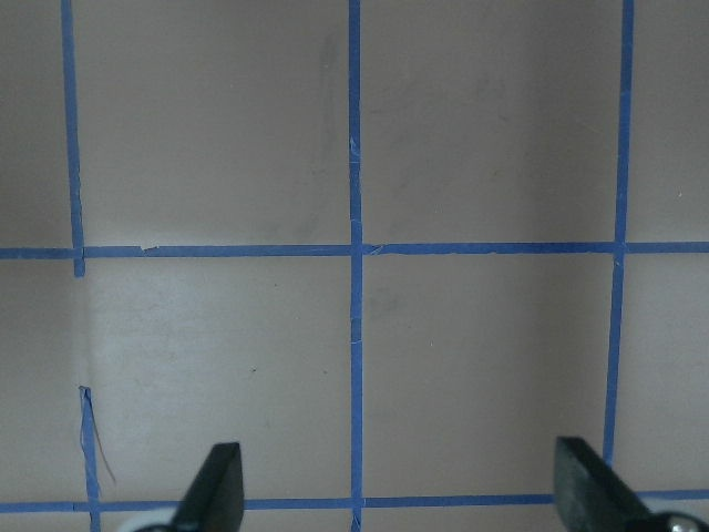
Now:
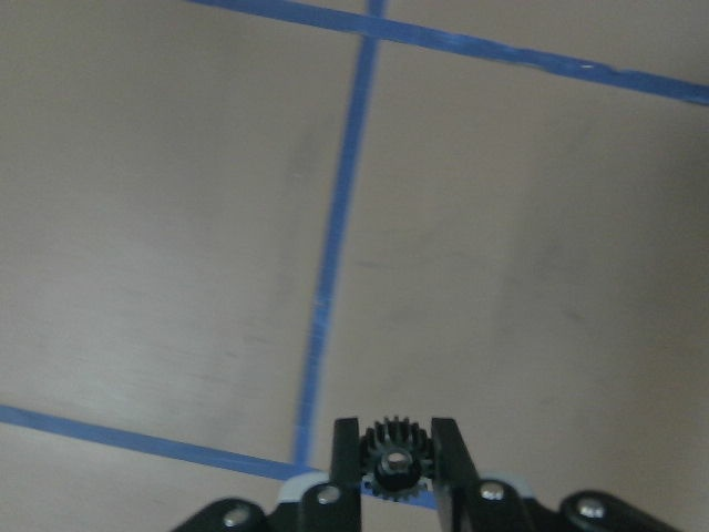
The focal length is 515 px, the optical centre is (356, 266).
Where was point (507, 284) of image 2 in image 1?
[407, 115]
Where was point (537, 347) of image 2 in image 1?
[430, 150]
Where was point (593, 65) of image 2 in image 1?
out of view
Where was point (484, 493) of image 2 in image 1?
on the gripper
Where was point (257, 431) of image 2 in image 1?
[273, 229]
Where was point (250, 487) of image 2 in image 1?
[274, 264]
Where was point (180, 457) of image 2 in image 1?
[228, 254]
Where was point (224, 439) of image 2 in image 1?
[254, 238]
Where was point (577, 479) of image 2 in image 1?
[465, 226]
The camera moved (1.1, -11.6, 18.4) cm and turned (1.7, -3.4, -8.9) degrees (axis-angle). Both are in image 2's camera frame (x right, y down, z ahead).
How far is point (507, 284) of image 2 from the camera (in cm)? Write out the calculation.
In image 1: (407, 115)
Lens distortion: small
Corrected for the turn = (407, 115) rotated by (-1.7, 3.4, 8.9) degrees = (459, 142)
Disparity in y = 142 - 284 = -142 px
Pixels from centre = 142 - 266 = -124 px
Depth = (focal length · move down - pixels from centre · move ahead) / disparity = (515 · (-11.6) - (-124) · 18.4) / (-142) = (-5974 - (-2281.6)) / (-142) = -3692.4 / (-142) = 26.0 cm
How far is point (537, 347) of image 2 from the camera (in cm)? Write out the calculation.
In image 1: (430, 150)
Lens distortion: small
Corrected for the turn = (430, 150) rotated by (-1.7, 3.4, 8.9) degrees = (477, 180)
Disparity in y = 180 - 347 = -167 px
Pixels from centre = 180 - 266 = -86 px
Depth = (focal length · move down - pixels from centre · move ahead) / disparity = (515 · (-11.6) - (-86) · 18.4) / (-167) = (-5974 - (-1582.4)) / (-167) = -4391.6 / (-167) = 26.3 cm
